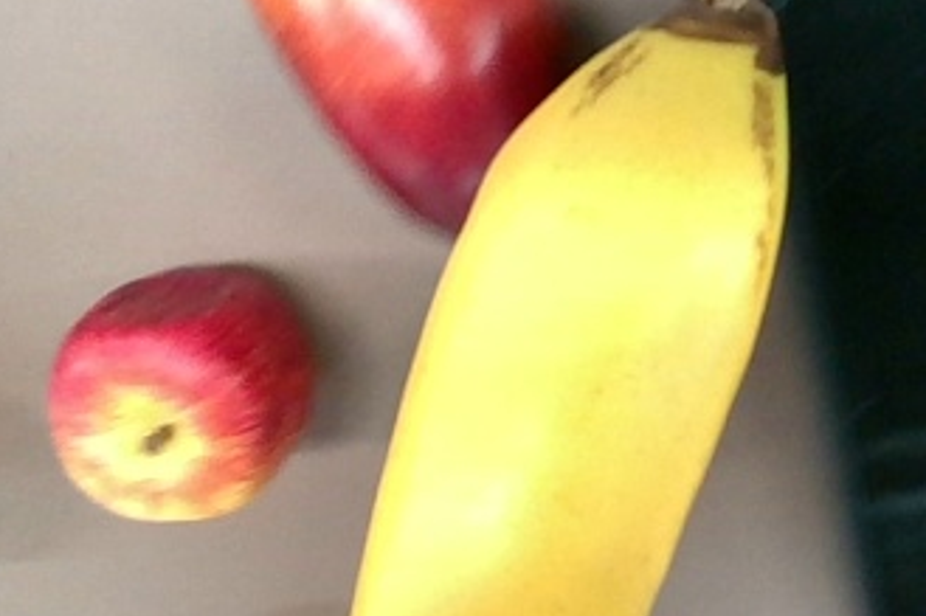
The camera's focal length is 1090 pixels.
In the frame, the apple @ (181, 383) relative to the banana @ (600, 293) is on the left.
toward the apple @ (181, 383), the camera-relative depth direction for the banana @ (600, 293): farther
